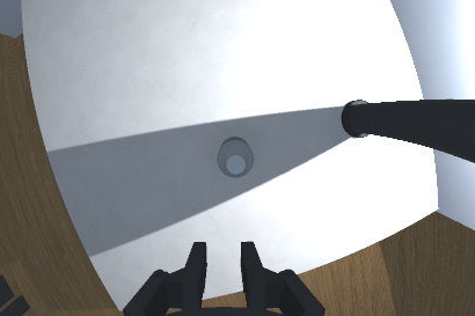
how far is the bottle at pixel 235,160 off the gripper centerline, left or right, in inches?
Right 0.7 in
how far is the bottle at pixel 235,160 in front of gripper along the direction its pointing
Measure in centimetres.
24.8 cm
